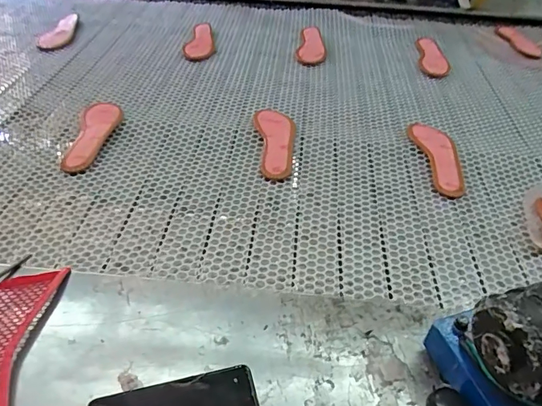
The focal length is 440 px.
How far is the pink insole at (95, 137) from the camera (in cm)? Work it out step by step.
Opposite edges: (111, 102), (63, 171)
True span: about 15.4 cm
Apparent span = sqrt((111 - 63)^2 + (171 - 102)^2) = 84 px
Depth = focal length * true span / apparent span = 440 * 15.4 / 84 = 80.7 cm
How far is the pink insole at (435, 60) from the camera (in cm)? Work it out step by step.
Opposite edges: (417, 39), (442, 77)
True span: about 12.0 cm
Apparent span = sqrt((442 - 417)^2 + (77 - 39)^2) = 45 px
Depth = focal length * true span / apparent span = 440 * 12.0 / 45 = 117.3 cm
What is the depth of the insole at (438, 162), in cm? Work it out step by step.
Opposite edges: (420, 123), (459, 197)
True span: about 15.4 cm
Apparent span = sqrt((459 - 420)^2 + (197 - 123)^2) = 84 px
Depth = focal length * true span / apparent span = 440 * 15.4 / 84 = 80.7 cm
